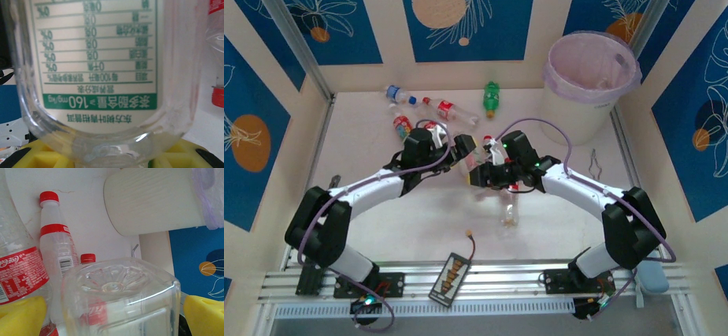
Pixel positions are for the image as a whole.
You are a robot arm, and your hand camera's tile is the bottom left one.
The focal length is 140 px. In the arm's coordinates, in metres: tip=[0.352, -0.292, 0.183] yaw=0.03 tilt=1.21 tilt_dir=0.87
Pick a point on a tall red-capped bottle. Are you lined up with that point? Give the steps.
Tall red-capped bottle: pixel (56, 245)
Spot straight below the gripper: (1, 301)
Gap right in the image: about 0.032 m
Gap up in the image: about 0.077 m
Image right, in the arm's axes = (cos(yaw), sin(yaw)) = (cos(0.03), sin(0.03)) = (1.000, 0.030)
Image up, in the arm's axes = (-sin(yaw), cos(yaw)) = (-0.030, 1.000)
Move = gap right * image right + gap up * image up = 0.032 * (1.000, 0.030) + 0.077 * (-0.030, 1.000) = (0.030, 0.078) m
New position = tip + move = (0.352, -0.292) + (0.030, 0.078) = (0.382, -0.214) m
Distance to move = sqrt(0.030^2 + 0.078^2) = 0.084 m
Lined up (within 0.02 m)? 0.084 >= 0.02, so no
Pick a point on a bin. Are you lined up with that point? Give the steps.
Bin: pixel (154, 199)
Spot straight below the gripper: (1, 301)
Gap right in the image: about 0.217 m
Gap up in the image: about 0.241 m
Image right, in the arm's axes = (cos(yaw), sin(yaw)) = (cos(0.03), sin(0.03)) = (1.000, 0.030)
Image up, in the arm's axes = (-sin(yaw), cos(yaw)) = (-0.030, 1.000)
Move = gap right * image right + gap up * image up = 0.217 * (1.000, 0.030) + 0.241 * (-0.030, 1.000) = (0.210, 0.248) m
New position = tip + move = (0.352, -0.292) + (0.210, 0.248) = (0.562, -0.044) m
Distance to move = sqrt(0.210^2 + 0.248^2) = 0.325 m
Lined up (within 0.02 m)? 0.325 >= 0.02, so no
